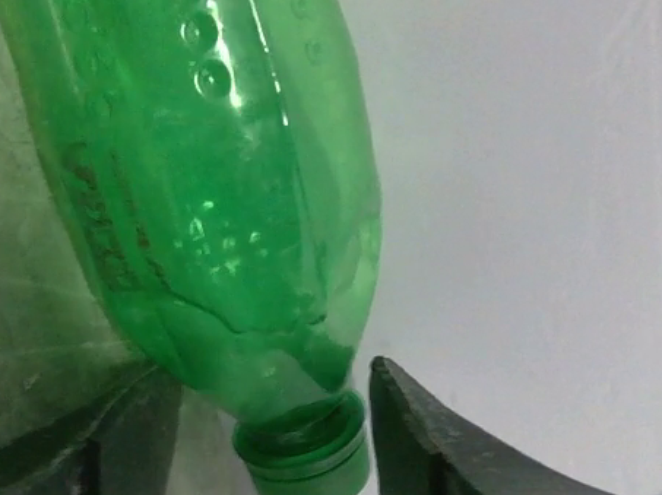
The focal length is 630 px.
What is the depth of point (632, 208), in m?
0.131
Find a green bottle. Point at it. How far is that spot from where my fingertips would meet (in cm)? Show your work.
Where the fingertips would meet: at (272, 367), depth ≈ 14.9 cm
Green bottle: at (206, 187), depth ≈ 9.8 cm
Forward = object depth - fingertip depth = 9.8 - 14.9 = -5.1 cm
Right of the fingertips ≈ -0.8 cm
Down from the fingertips ≈ -3.4 cm
Distance = √(forward² + right² + down²) = √((-5.1)² + (-0.8)² + (-3.4)²) = 6.2 cm
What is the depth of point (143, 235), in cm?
10.3
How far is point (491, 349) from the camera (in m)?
0.151
